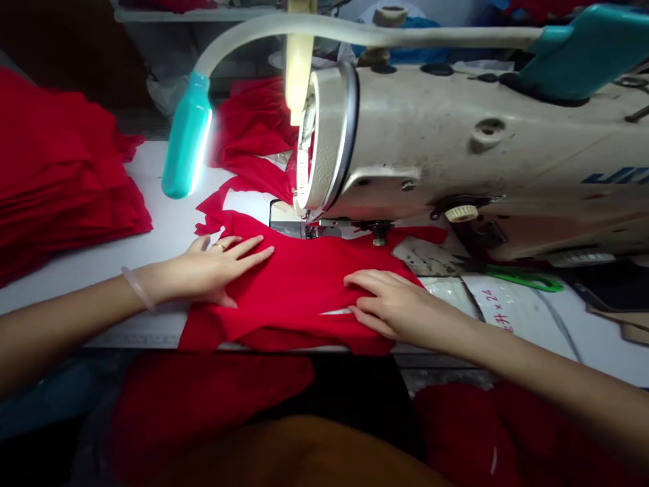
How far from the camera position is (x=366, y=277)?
26.4cm

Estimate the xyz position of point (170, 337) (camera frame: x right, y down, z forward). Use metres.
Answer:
(-0.197, 0.162, 0.233)

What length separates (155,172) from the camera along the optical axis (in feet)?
1.143

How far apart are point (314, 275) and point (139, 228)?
0.928ft

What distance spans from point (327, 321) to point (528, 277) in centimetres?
29.7

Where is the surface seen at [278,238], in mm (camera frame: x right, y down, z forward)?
(-72, -11, 328)

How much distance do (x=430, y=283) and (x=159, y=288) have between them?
1.124 ft

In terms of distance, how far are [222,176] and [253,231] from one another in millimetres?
171

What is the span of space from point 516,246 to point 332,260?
0.222m

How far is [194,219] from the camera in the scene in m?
0.316

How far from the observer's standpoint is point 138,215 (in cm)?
25.9

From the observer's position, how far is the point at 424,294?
9.88 inches

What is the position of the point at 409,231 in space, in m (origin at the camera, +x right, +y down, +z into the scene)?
(0.132, -0.025, 0.384)

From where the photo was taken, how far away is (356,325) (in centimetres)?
27.6

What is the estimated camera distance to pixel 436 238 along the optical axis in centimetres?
38.5

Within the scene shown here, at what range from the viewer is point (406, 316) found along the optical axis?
22.8 cm

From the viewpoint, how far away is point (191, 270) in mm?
180
